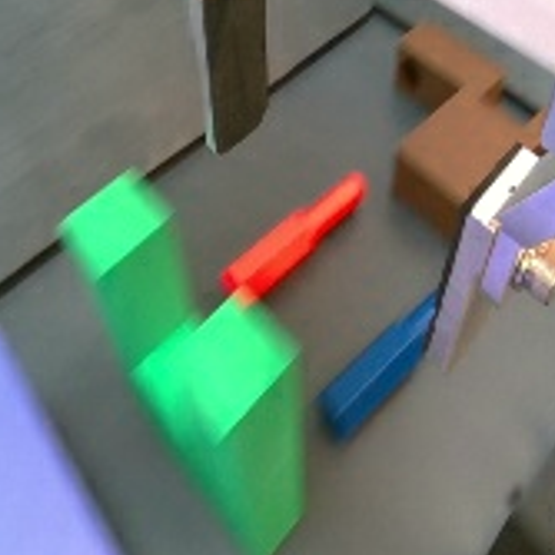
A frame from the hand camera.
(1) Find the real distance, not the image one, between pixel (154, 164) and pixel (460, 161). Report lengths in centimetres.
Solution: Roughly 20 centimetres
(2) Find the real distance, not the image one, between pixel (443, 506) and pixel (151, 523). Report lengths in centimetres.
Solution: Roughly 14 centimetres
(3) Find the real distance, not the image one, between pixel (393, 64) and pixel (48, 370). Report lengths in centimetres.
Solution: Roughly 31 centimetres
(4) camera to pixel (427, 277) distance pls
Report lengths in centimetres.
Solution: Roughly 31 centimetres
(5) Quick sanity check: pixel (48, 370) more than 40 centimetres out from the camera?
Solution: No
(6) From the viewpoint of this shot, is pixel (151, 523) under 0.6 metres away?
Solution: Yes
